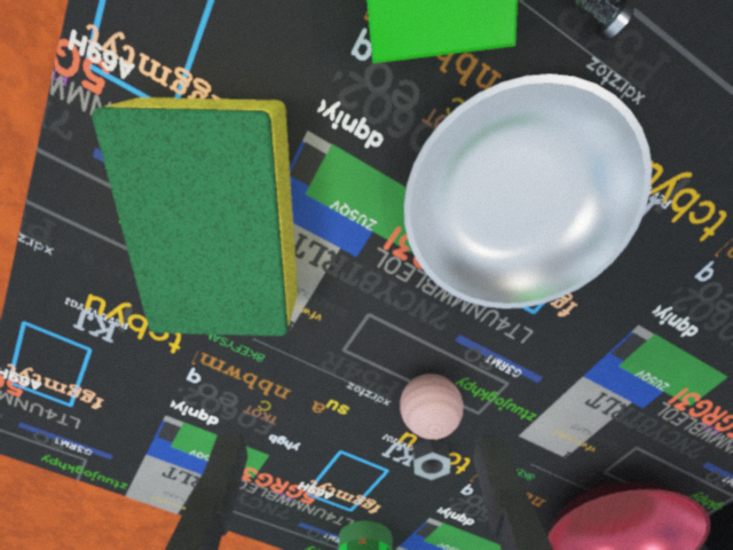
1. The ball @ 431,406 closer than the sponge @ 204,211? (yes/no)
No.
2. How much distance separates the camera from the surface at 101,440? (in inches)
12.9 inches, roughly.
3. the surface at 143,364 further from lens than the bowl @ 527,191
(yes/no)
Yes.
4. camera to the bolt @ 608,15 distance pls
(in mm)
183 millimetres.
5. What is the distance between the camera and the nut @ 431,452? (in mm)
The depth is 308 millimetres.
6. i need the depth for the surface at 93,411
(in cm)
31.3 centimetres from the camera.
